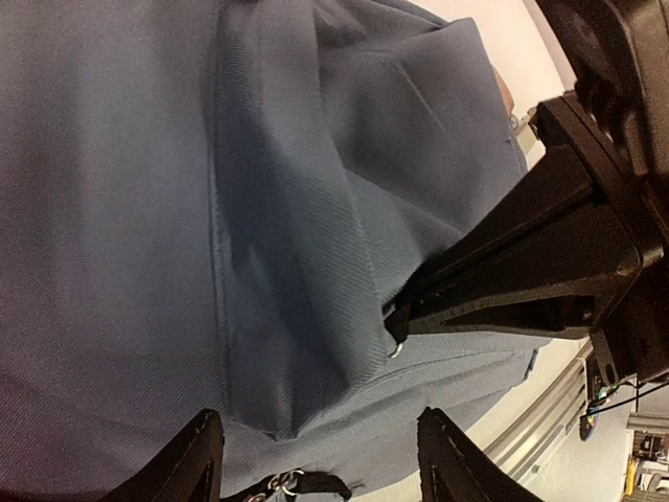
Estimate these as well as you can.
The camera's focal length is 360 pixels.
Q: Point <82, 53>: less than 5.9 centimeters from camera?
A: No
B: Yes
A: A
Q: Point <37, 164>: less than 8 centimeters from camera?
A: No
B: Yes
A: A
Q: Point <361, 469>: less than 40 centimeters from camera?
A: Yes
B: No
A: A
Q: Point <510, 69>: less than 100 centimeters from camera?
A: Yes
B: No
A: A
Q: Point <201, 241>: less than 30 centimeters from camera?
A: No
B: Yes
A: B
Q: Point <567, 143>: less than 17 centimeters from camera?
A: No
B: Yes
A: B
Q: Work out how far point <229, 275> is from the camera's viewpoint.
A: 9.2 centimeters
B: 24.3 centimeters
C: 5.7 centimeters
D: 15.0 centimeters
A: D
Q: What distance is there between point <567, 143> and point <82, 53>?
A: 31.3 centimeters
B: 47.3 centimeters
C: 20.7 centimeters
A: C
